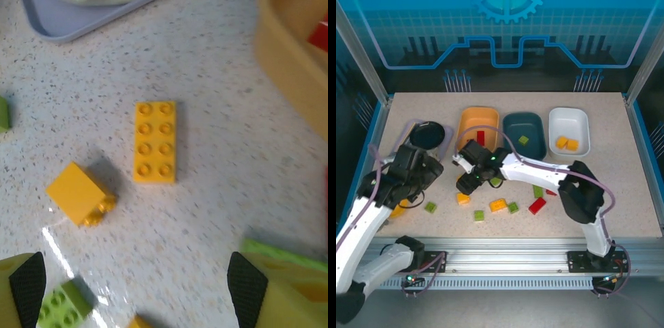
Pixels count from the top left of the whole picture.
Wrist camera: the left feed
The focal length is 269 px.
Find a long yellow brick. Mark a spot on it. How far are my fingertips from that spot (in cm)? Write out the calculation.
Where the fingertips would meet: pixel (135, 266), depth ≈ 9.3 cm
Long yellow brick: pixel (155, 141), depth ≈ 20.4 cm
Ahead = object depth − fingertip depth = 20.4 − 9.3 = 11.1 cm
Right of the fingertips ≈ 1.6 cm
Down from the fingertips ≈ -5.4 cm
Straight-line distance = √(ahead² + right² + down²) = √(11.1² + 1.6² + (-5.4)²) = 12.4 cm
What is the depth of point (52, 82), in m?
0.253
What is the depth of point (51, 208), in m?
0.232
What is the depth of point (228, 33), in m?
0.227
